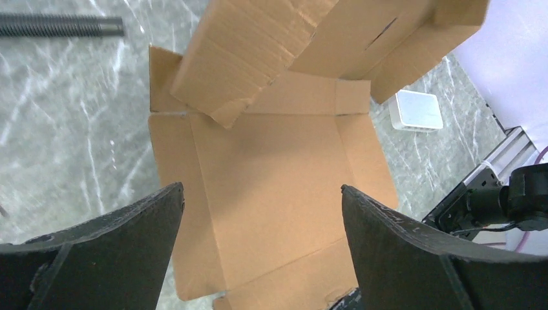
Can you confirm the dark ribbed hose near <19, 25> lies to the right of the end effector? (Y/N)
N.
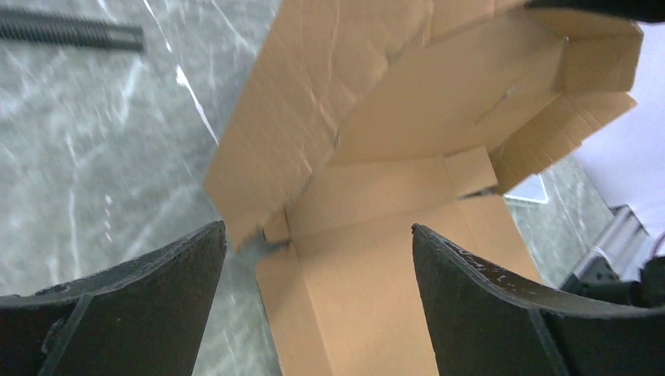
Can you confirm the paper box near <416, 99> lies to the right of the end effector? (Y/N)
Y.
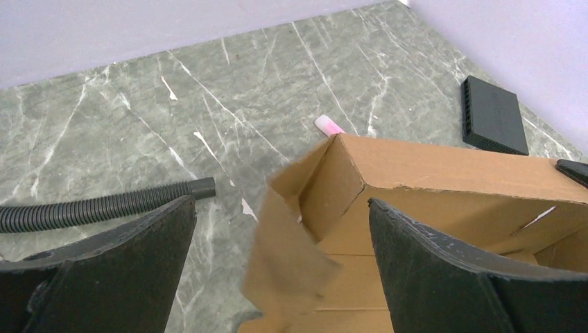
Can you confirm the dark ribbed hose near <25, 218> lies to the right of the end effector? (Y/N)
N.
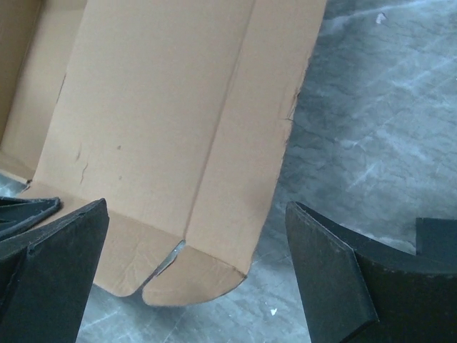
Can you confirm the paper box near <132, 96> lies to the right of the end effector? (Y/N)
N.
